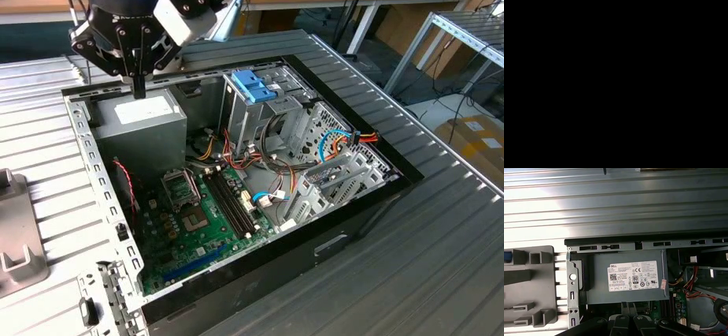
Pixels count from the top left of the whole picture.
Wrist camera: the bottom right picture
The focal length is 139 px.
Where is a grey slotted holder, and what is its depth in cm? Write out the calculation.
Pixel: (532, 287)
Opposite edges: (530, 246), (530, 325)
Apparent span = 325 − 246 = 79 px
True span ≈ 20.1 cm
Distance = focal length × true span / apparent span = 139 × 20.1 / 79 = 35.4 cm
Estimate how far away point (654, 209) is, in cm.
38.2
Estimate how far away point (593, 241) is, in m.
0.209
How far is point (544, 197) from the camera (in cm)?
38.7
